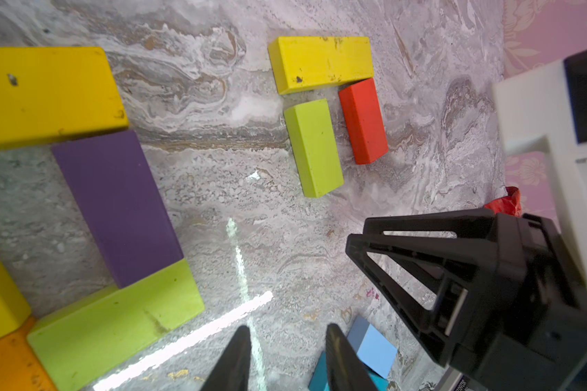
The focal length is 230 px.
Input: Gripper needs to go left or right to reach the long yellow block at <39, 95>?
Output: left
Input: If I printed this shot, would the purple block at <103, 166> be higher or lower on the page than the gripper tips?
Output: higher
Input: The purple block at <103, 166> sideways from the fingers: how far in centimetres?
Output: left: 7.7 cm
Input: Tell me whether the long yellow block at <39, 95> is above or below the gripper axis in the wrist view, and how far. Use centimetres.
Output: up: 8.3 cm
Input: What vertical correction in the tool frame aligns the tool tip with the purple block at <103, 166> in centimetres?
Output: up: 5.8 cm
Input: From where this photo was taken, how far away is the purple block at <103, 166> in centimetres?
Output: 9.6 cm
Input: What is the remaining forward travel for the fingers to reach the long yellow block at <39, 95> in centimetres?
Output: 3.0 cm
